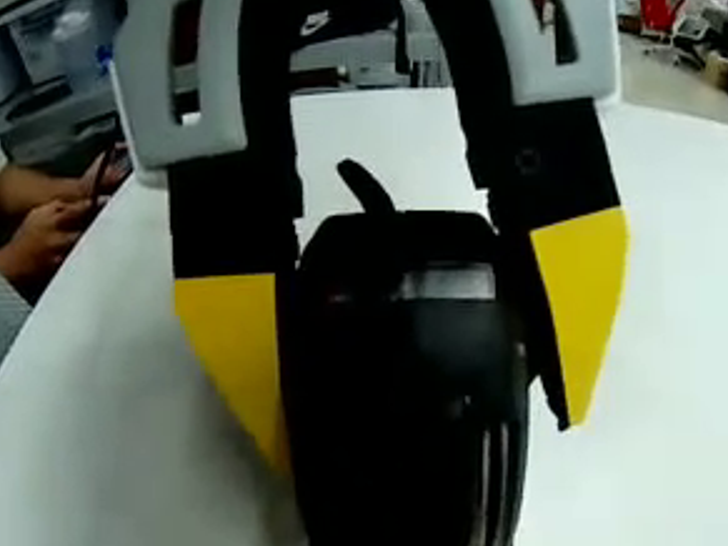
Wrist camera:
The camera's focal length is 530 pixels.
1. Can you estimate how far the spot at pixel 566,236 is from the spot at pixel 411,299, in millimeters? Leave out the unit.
35
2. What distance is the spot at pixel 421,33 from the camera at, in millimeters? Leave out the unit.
862
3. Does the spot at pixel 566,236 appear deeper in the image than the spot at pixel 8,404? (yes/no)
no
